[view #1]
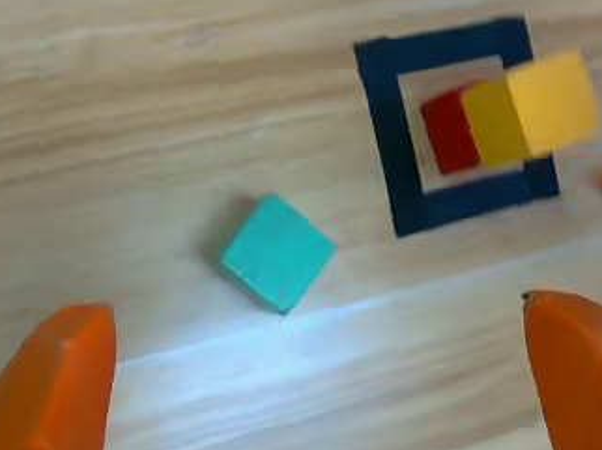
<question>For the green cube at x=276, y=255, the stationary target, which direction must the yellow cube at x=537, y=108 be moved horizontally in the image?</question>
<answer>left</answer>
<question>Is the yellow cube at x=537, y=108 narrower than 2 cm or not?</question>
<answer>no</answer>
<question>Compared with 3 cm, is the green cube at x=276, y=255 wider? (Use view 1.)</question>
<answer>yes</answer>
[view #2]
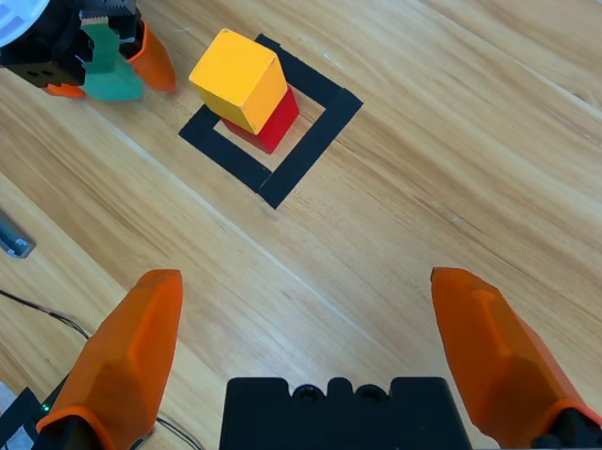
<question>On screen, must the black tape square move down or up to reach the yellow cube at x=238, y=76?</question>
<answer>up</answer>
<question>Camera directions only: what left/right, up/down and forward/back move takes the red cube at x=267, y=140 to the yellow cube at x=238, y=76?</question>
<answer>1.4 cm to the left, 2.3 cm up and 5.3 cm back</answer>
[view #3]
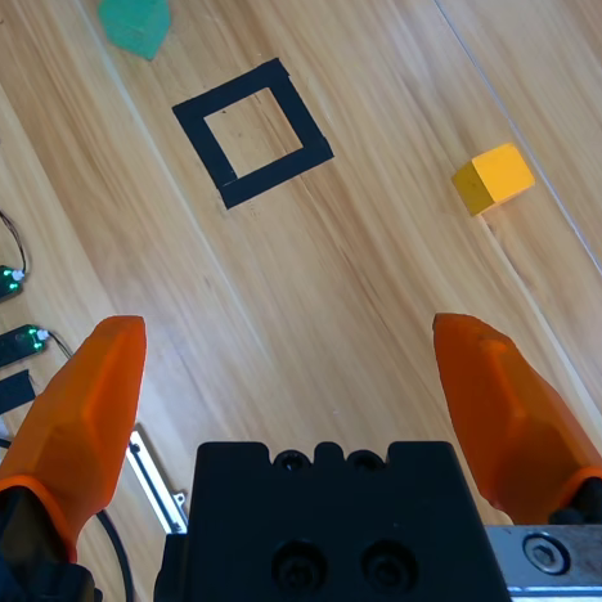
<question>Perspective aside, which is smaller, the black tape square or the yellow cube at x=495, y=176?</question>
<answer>the yellow cube</answer>
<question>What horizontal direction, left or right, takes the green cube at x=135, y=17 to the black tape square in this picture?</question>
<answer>right</answer>
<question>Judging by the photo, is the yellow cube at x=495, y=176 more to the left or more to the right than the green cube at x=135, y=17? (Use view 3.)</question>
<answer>right</answer>
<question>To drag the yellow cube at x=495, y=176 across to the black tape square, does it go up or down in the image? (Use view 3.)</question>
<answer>up</answer>
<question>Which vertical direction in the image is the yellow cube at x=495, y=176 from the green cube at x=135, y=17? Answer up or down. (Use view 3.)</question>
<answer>down</answer>
